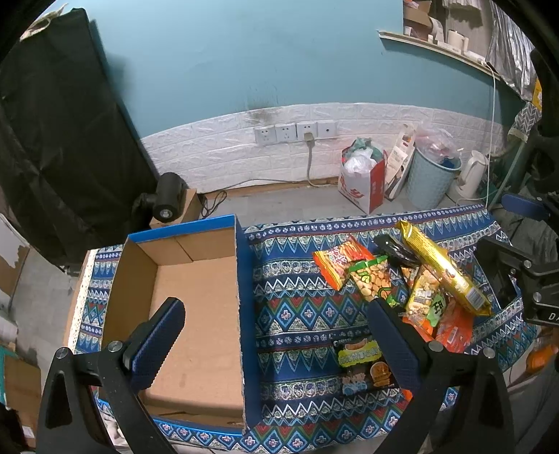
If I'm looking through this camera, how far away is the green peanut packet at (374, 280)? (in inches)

12.2in

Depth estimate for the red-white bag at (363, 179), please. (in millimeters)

759mm

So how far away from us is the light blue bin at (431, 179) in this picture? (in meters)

0.760m

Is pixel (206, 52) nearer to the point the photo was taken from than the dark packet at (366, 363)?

nope

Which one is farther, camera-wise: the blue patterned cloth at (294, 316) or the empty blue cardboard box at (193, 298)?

the empty blue cardboard box

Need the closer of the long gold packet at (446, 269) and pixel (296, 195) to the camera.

the long gold packet at (446, 269)

